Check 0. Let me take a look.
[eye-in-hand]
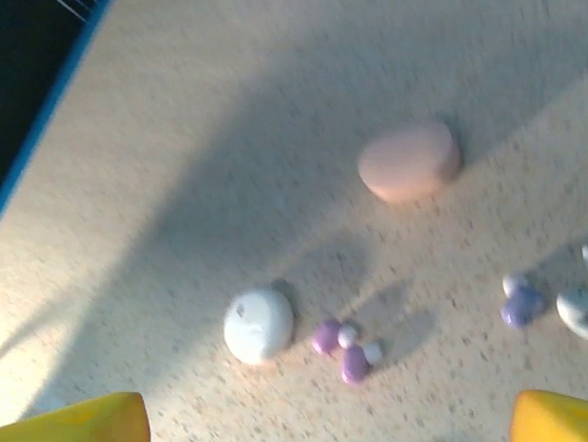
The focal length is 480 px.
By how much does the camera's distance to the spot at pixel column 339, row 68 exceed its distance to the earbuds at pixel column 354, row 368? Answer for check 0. 0.118 m
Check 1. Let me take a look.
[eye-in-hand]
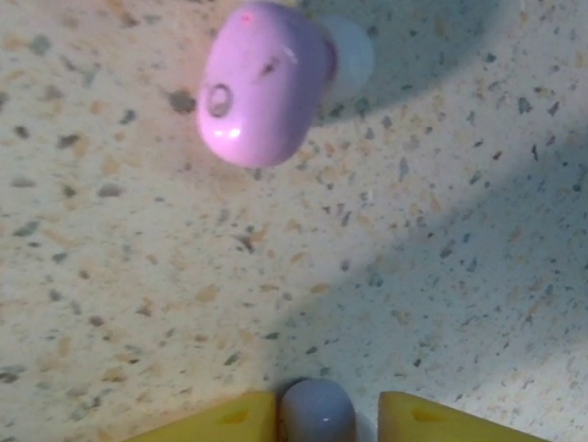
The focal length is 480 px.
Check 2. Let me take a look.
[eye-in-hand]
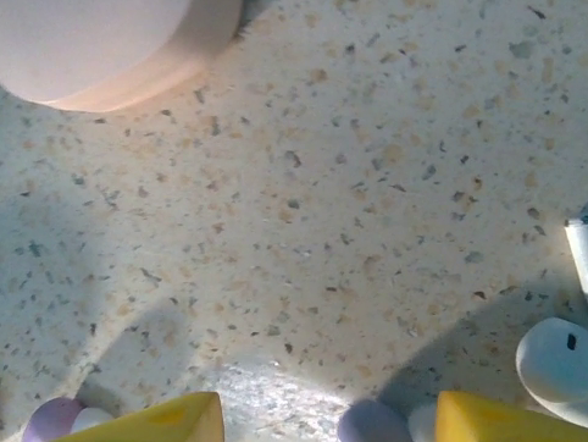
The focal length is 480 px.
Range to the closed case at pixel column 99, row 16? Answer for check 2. 0.098 m
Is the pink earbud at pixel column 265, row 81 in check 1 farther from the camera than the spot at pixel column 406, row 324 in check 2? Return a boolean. false
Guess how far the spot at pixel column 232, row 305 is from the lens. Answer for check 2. 0.122 m
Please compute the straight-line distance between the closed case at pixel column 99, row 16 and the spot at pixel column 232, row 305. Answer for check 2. 0.070 m
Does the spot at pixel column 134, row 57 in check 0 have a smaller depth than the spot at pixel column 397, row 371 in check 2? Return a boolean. false
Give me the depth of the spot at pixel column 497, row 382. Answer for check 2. 0.100 m
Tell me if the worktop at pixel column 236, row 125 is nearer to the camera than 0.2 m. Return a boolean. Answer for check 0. false
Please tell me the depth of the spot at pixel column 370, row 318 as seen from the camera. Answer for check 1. 0.097 m
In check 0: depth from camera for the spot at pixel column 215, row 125 0.441 m
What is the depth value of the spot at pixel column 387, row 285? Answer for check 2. 0.107 m
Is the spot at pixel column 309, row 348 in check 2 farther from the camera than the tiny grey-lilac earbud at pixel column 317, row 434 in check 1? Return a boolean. true
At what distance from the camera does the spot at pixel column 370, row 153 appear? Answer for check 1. 0.085 m
